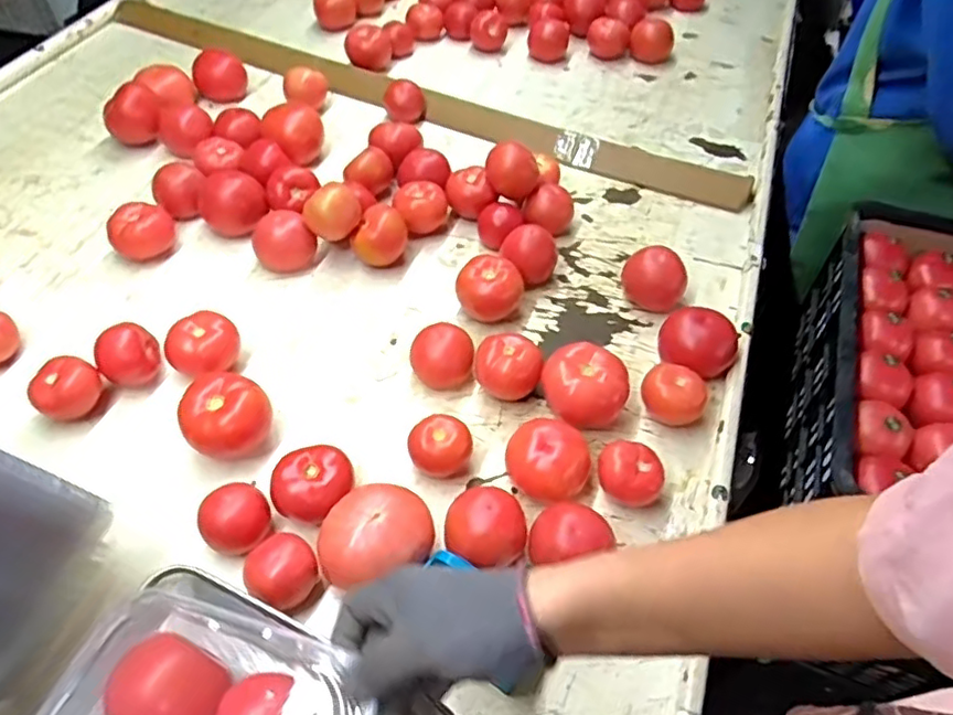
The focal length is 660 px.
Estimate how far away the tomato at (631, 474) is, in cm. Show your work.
Edge pixels: (597, 474), (664, 474)
Real size ≈ 6.4 cm
Size in pixels = 664 - 597 = 67 px
Depth = focal length * real size / size in pixels = 660 * 6.4 / 67 = 63.0 cm
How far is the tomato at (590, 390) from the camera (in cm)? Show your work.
Edge pixels: (540, 385), (629, 385)
Real size ≈ 9.2 cm
Size in pixels = 629 - 540 = 89 px
Depth = focal length * real size / size in pixels = 660 * 9.2 / 89 = 68.2 cm
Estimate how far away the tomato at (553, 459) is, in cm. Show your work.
Edge pixels: (505, 459), (591, 459)
Real size ≈ 8.2 cm
Size in pixels = 591 - 505 = 86 px
Depth = focal length * real size / size in pixels = 660 * 8.2 / 86 = 62.9 cm
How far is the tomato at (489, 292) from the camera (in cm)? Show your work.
Edge pixels: (455, 288), (524, 288)
Real size ≈ 8.1 cm
Size in pixels = 524 - 455 = 69 px
Depth = focal length * real size / size in pixels = 660 * 8.1 / 69 = 77.5 cm
